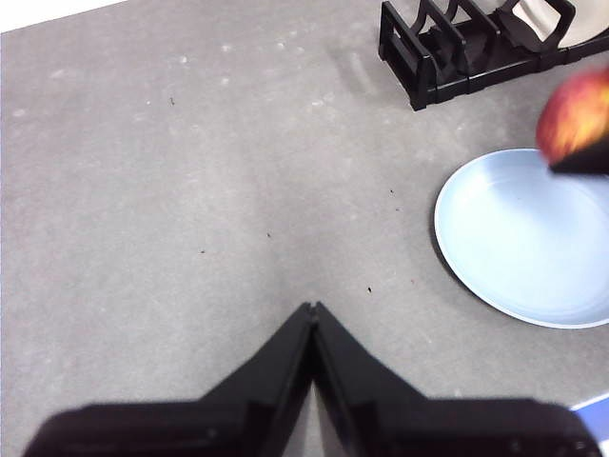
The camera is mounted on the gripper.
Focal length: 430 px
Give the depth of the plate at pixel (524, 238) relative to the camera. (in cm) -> Roughly 43.1 cm from the viewpoint.
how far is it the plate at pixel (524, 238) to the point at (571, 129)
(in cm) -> I get 15.9 cm.
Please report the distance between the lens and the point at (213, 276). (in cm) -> It's about 44.3 cm away.
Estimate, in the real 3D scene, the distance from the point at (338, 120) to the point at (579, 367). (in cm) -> I get 36.5 cm.
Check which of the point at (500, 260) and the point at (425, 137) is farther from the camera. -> I think the point at (425, 137).
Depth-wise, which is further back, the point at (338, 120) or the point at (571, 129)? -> The point at (338, 120) lies farther out.
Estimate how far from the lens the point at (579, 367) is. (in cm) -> Estimated at 37.0 cm.
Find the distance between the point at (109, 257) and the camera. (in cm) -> About 46.4 cm.
